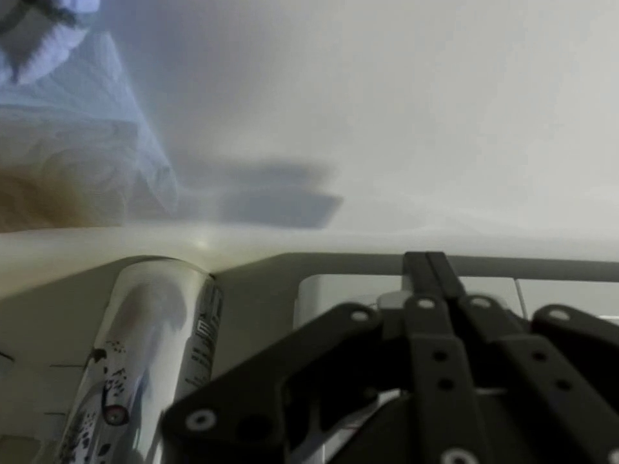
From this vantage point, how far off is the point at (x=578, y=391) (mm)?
84 mm
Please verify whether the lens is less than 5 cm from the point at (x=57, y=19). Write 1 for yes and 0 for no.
0
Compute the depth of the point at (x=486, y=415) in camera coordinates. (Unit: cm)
8.6 cm
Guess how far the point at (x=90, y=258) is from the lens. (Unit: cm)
24.2 cm
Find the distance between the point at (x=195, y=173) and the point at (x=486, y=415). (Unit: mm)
147 mm
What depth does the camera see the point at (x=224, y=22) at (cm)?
14.5 cm
